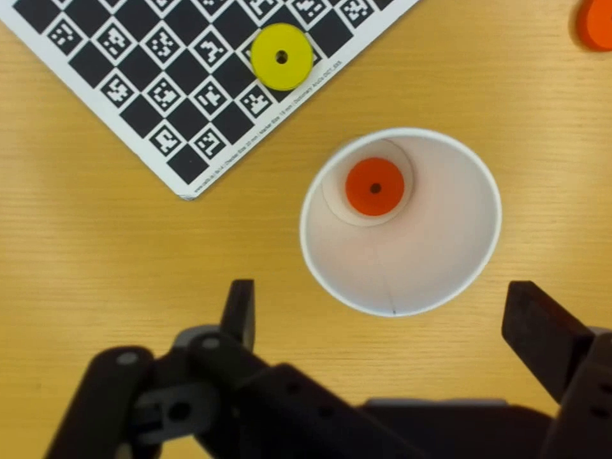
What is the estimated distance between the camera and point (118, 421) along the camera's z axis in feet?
0.285

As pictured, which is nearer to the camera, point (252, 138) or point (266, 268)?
point (252, 138)

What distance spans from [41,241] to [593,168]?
1.249 ft

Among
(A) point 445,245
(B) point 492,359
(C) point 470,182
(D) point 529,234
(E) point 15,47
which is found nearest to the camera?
(C) point 470,182

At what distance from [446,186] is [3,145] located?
0.925 ft

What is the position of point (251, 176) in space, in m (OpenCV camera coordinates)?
(-0.037, -0.035, 0.314)

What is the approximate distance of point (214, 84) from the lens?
286 mm

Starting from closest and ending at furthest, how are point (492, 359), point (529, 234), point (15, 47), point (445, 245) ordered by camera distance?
point (445, 245)
point (15, 47)
point (529, 234)
point (492, 359)

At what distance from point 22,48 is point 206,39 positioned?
0.384 feet

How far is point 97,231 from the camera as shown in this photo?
32.4 cm

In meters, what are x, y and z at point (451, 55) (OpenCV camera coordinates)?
(0.089, -0.108, 0.292)

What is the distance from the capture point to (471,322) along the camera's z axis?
13.84 inches

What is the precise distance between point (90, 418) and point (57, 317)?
0.971 feet

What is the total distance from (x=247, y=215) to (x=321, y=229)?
0.078 m

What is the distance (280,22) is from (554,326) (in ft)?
0.734

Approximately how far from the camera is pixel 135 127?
0.292 metres

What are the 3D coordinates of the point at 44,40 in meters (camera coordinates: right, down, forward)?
(-0.154, -0.111, 0.271)

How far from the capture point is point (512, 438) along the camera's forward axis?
88 millimetres

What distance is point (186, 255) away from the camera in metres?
0.330

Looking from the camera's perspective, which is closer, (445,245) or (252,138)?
(445,245)

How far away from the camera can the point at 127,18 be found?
0.886 feet

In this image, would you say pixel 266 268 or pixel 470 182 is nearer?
pixel 470 182

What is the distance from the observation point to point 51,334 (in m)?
0.348
